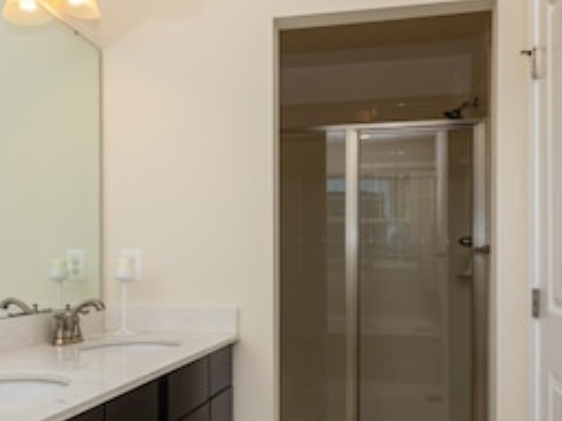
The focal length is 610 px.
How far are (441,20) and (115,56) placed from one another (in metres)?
1.70

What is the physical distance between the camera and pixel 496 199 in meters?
2.08

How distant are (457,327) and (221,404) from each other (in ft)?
6.14

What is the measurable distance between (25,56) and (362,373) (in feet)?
8.12

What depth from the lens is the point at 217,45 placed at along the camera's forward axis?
227 centimetres

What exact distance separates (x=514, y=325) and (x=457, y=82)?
6.67 ft

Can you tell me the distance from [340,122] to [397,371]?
4.94 ft

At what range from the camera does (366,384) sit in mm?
3476

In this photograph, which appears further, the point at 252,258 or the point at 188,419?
the point at 252,258

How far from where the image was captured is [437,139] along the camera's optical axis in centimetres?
345

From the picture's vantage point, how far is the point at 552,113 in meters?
1.86

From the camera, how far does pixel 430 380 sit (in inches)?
136

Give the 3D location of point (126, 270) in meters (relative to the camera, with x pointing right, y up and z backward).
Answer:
(-0.58, -0.23, -2.20)

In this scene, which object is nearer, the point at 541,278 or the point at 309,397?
the point at 541,278

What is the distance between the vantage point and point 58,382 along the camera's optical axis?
1.33 meters

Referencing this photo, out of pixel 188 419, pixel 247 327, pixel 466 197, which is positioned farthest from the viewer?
pixel 466 197

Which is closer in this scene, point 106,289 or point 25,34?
point 25,34

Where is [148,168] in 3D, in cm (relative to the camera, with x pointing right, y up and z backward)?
(-51, 15, -228)

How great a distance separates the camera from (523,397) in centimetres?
201

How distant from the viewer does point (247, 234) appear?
7.22 ft

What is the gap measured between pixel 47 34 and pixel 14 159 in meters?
0.46

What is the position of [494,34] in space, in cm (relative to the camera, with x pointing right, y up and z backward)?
(71, 59, -218)

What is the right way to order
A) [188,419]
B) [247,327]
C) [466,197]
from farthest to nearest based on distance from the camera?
1. [466,197]
2. [247,327]
3. [188,419]
